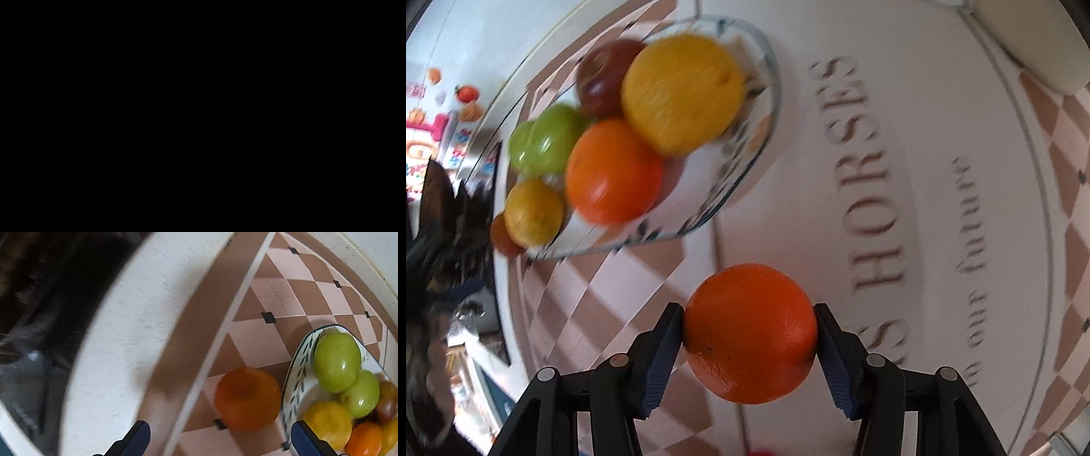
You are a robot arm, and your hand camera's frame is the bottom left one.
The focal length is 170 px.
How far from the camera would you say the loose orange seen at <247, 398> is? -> Close to 119 mm.
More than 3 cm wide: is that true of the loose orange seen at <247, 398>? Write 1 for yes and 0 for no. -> 1
